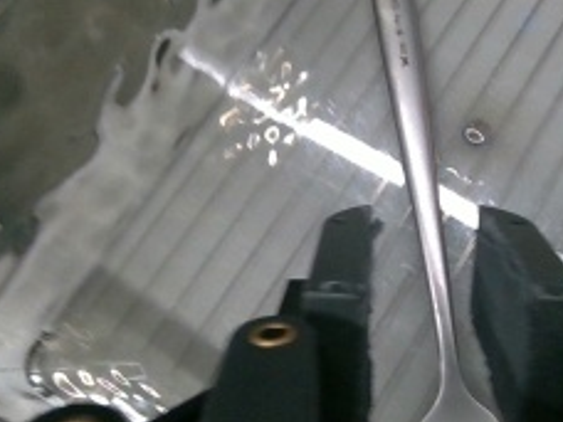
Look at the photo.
From where the picture was taken, the spot at column 45, row 129 is about 125 mm away.
The depth gap between the spot at column 38, row 60 and the farther spot at column 356, row 191 is 42 mm.
Between the spot at column 211, row 331 and the spot at column 13, row 173, the object deeper in the scene is the spot at column 211, row 331.
Seen from the camera, the spot at column 100, row 341 lies at a depth of 161 mm.
